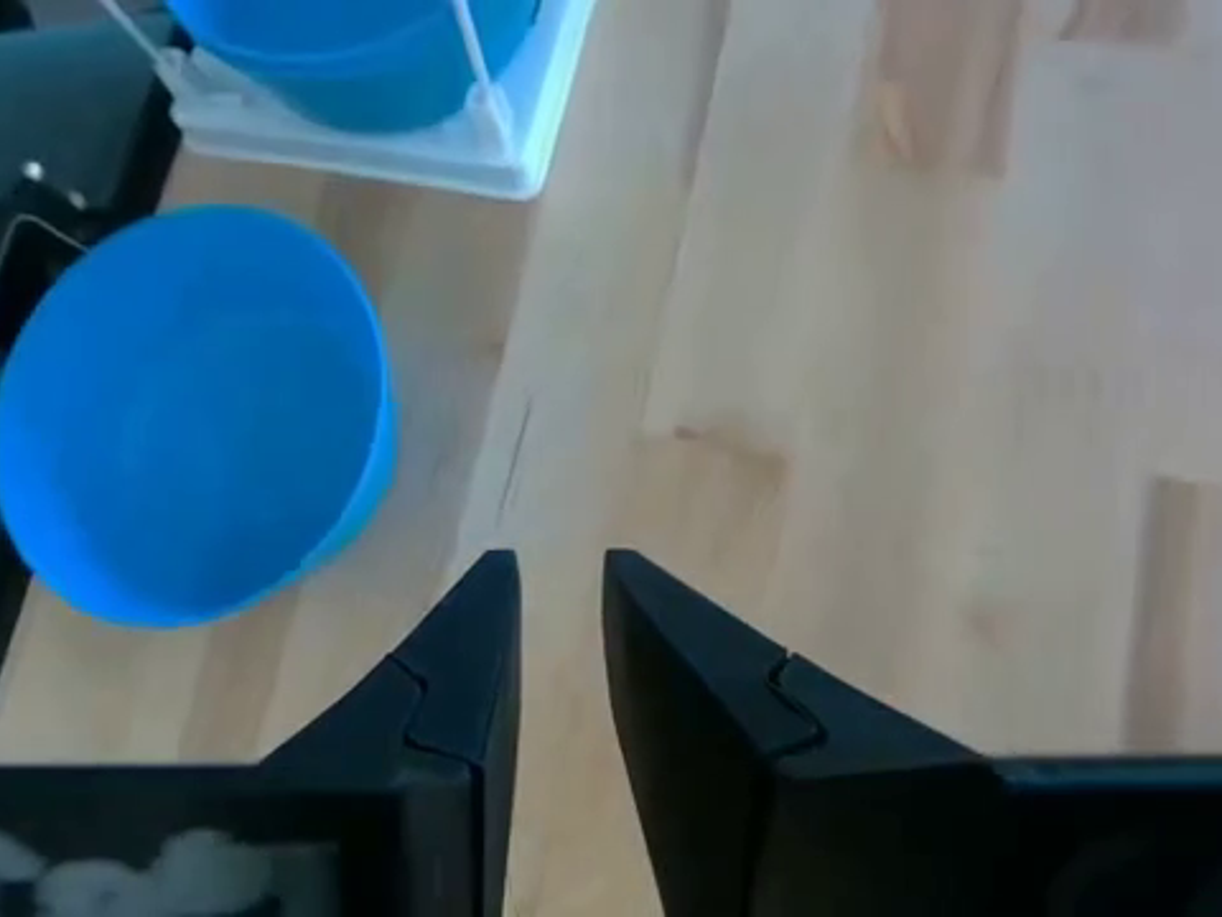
- Could you tell me the width of the blue bowl near [194, 419]? Measure in centimeters. Just the number.
= 11.5
